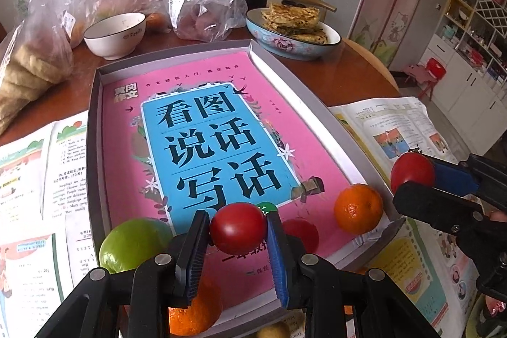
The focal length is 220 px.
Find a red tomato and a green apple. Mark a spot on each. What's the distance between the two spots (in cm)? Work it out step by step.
Red tomato: at (238, 227), depth ≈ 10.7 cm
Green apple: at (132, 247), depth ≈ 10.4 cm
Gap across the image ≈ 5.9 cm
Depth gap = 10.7 - 10.4 = 0.3 cm
Total distance = √(gap across the image² + depth gap²) = √(5.9² + 0.3²) = 5.9 cm
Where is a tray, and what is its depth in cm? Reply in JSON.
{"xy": [98, 115], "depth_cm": 20.4}
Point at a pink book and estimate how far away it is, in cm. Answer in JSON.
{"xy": [208, 144], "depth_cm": 20.7}
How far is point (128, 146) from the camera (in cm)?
19.7
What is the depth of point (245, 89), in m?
0.265
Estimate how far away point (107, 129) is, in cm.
20.5
